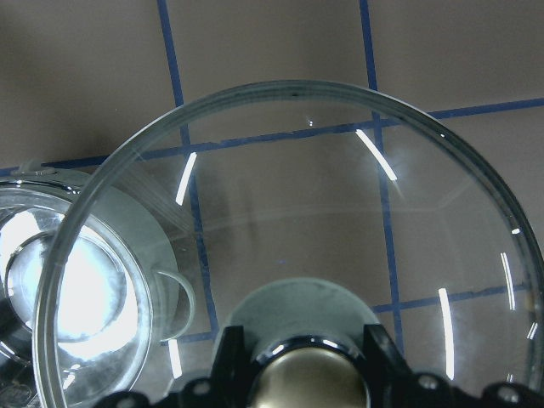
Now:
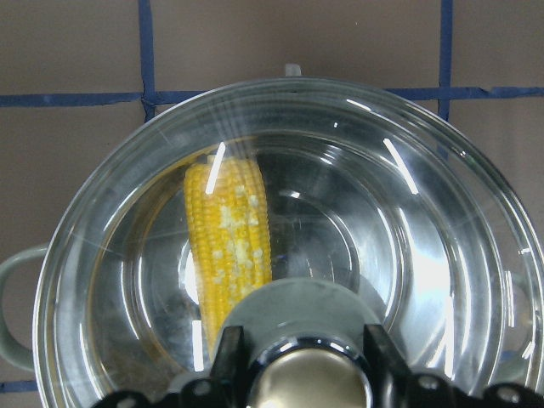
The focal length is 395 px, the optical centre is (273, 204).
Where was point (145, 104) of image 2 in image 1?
out of view
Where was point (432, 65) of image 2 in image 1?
[173, 131]
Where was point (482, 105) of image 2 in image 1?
[214, 154]
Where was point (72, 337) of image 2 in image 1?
out of view
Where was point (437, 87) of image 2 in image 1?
[179, 146]
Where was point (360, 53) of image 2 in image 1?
[122, 130]
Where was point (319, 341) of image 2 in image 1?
moved
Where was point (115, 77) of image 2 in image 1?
out of view
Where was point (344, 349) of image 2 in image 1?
moved
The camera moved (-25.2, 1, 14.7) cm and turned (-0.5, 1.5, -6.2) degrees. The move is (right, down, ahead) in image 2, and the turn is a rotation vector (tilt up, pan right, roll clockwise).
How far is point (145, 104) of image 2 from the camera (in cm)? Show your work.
In image 1: out of view, so can't triangulate
Estimated depth ≈ 31.2 cm
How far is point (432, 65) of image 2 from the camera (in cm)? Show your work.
In image 1: (173, 131)
Lens distortion: small
With the camera's turn undone = (173, 131) rotated by (0.5, -1.5, 6.2) degrees = (171, 116)
Parallax in x = 171 − 432 = -261 px
Pixels from centre = 171 − 273 = -102 px
Depth = (focal length × move right − pixels from centre × move ahead) / parallax = (395 × (-25.2) − (-102) × 14.7) / (-261) = (-9954 − (-1499.4)) / (-261) = -8454.6 / (-261) = 32.4 cm
